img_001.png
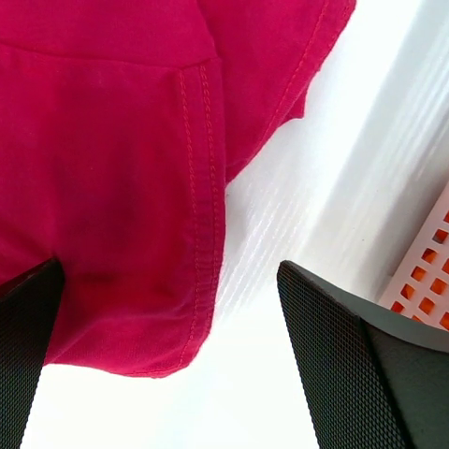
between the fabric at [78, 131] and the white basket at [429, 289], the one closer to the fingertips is the fabric.
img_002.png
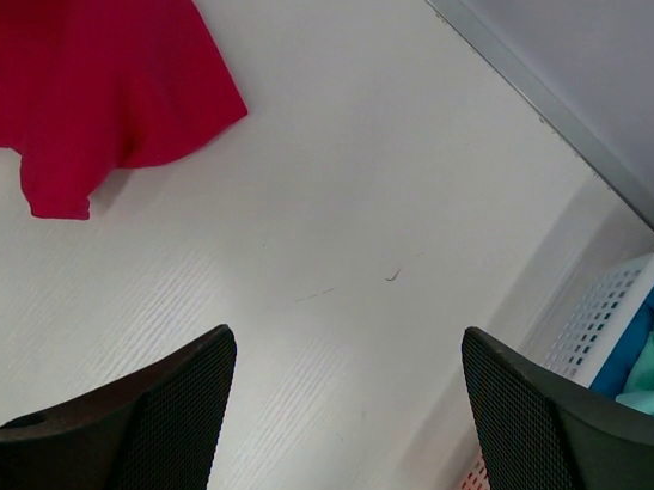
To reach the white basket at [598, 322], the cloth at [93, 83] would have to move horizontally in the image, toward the right.
